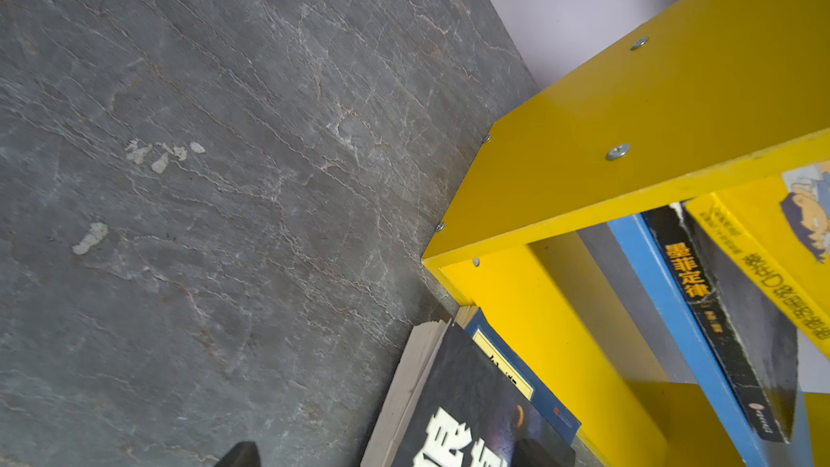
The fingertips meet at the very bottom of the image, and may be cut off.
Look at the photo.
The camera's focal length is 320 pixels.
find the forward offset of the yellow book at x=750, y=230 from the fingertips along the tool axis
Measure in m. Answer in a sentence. The approach depth from the fingertips to the yellow book at x=750, y=230 is about 0.072 meters.
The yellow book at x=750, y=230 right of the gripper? yep
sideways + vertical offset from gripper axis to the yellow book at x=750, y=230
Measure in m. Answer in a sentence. The alignment correction needed for the yellow book at x=750, y=230 in the end effector's frame is 0.164 meters right and 0.041 meters up.
